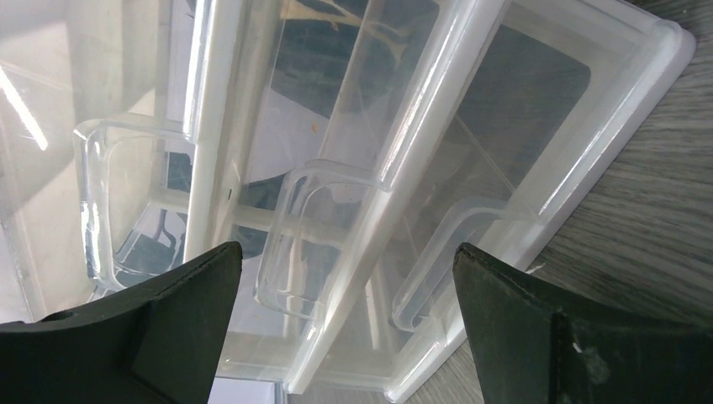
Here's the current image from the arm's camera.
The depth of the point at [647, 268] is 11cm.
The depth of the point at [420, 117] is 11cm.
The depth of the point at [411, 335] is 20cm.
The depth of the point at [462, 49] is 10cm.
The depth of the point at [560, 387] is 7cm.
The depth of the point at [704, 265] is 10cm.
